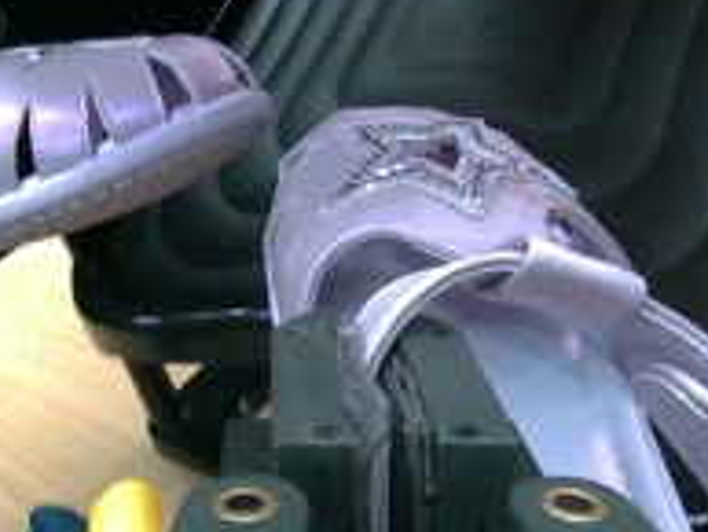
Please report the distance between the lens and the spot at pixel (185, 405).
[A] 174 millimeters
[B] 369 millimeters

[B] 369 millimeters

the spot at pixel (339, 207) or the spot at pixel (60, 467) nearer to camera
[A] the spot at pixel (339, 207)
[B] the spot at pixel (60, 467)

[A] the spot at pixel (339, 207)

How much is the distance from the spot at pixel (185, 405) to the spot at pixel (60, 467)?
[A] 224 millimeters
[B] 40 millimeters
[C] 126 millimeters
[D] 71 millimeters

[D] 71 millimeters

